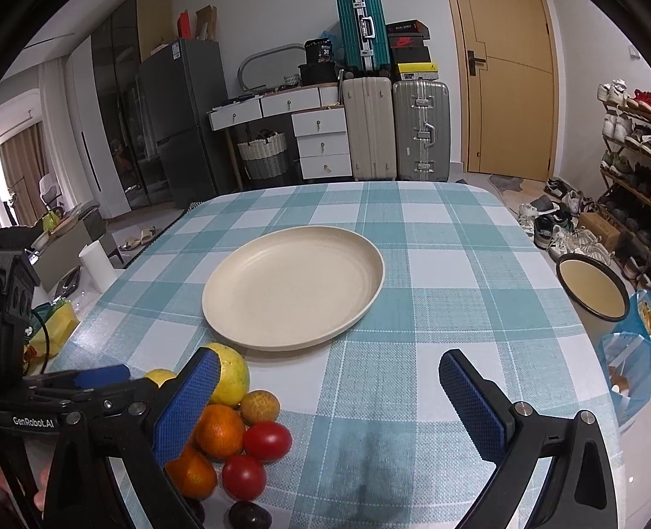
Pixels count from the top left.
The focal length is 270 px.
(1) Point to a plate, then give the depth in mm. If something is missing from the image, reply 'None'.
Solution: [294, 287], 291 mm
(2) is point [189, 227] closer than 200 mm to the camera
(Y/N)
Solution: N.
